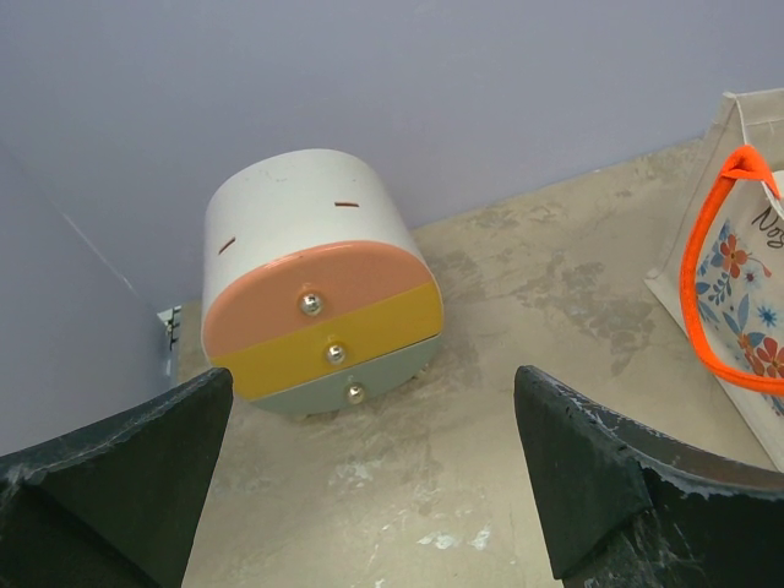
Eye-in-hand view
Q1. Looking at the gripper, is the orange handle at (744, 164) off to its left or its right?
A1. I'd say right.

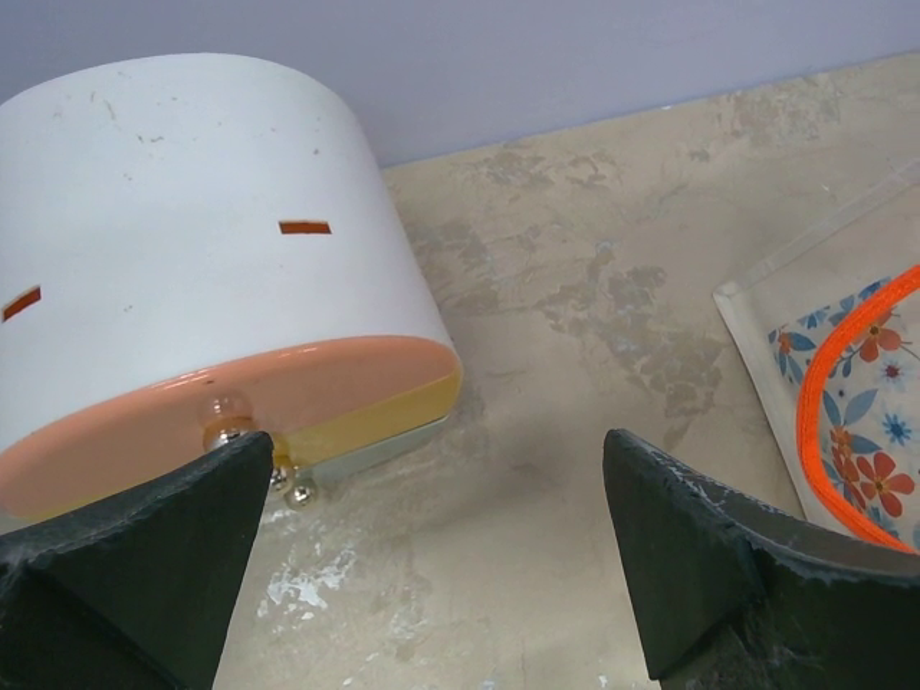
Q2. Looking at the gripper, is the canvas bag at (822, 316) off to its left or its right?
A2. I'd say right.

